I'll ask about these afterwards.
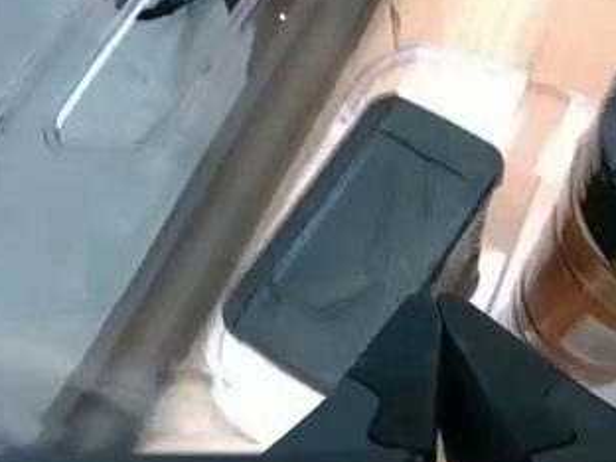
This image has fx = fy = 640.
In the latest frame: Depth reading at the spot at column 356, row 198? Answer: 121 millimeters
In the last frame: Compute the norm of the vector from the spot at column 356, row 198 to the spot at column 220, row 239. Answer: 84 millimeters
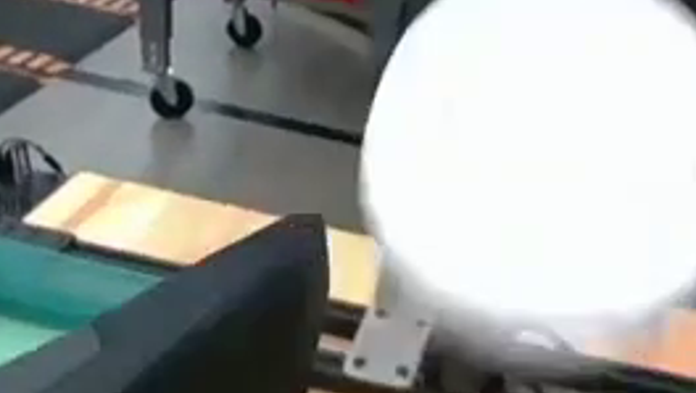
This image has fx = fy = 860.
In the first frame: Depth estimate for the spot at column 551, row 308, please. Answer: 131 millimeters
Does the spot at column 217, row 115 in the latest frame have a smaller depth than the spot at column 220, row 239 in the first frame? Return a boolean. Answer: false
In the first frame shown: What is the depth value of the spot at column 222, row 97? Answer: 196 millimeters
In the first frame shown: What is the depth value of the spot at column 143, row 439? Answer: 195 millimeters
